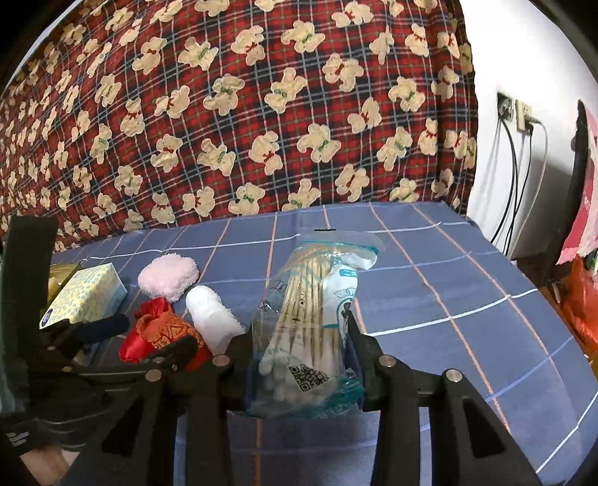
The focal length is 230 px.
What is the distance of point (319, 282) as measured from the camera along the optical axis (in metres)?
0.11

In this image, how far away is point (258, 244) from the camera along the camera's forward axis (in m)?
0.33

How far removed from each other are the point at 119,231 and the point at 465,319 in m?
0.65

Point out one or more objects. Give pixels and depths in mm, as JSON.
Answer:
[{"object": "pouch", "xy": [160, 332], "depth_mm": 150}]

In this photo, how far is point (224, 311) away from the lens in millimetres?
183

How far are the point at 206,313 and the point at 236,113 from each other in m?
0.33

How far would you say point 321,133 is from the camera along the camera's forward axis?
35.8 cm

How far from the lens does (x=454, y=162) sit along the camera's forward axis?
357 mm

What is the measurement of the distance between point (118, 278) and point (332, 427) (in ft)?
0.97

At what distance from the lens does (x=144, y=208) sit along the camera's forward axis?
398 mm

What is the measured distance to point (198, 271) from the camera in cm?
26.6

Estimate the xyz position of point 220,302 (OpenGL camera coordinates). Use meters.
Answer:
(-0.074, -0.041, -0.196)

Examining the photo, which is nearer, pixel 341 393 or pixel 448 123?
pixel 341 393

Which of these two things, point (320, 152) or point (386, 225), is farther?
point (320, 152)

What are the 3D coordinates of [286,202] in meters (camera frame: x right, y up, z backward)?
(-0.030, 0.106, -0.433)

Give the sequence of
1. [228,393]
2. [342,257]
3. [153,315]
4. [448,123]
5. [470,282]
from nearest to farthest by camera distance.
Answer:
1. [228,393]
2. [342,257]
3. [153,315]
4. [470,282]
5. [448,123]

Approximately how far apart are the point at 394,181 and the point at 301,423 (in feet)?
1.41

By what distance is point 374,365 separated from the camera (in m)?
0.08
